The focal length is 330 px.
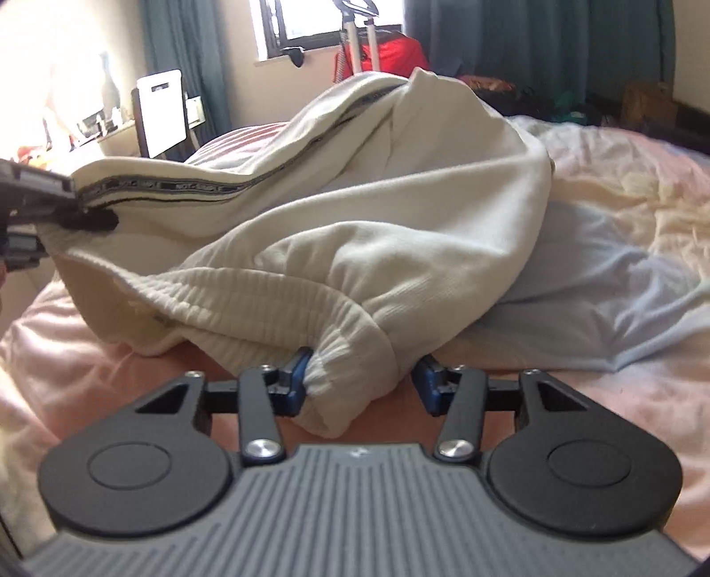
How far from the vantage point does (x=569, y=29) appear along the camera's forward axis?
1022mm

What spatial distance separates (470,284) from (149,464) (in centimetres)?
12.4

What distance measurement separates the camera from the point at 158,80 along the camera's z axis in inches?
39.89

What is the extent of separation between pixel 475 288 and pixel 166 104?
1547 millimetres

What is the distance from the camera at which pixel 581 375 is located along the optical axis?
168 millimetres

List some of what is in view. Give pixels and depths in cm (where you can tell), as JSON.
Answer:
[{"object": "sweatshirt", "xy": [377, 222]}, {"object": "ribbed hem", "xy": [351, 369], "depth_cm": 11.8}]

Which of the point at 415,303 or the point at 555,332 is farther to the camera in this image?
the point at 555,332

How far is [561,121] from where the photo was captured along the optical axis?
95.6cm

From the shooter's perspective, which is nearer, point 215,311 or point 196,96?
point 215,311

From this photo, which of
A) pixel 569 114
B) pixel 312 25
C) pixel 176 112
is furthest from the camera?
pixel 312 25

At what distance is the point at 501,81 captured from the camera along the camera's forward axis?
1253 millimetres

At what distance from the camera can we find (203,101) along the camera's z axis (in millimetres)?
1585

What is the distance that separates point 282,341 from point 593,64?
190.6 cm

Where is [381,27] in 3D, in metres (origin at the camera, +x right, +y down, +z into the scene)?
(0.099, -1.291, 1.349)

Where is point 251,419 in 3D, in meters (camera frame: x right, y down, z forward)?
(-0.025, 0.032, 0.067)

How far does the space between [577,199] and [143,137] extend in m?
1.430

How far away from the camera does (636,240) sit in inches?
10.98

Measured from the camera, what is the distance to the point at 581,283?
0.227m
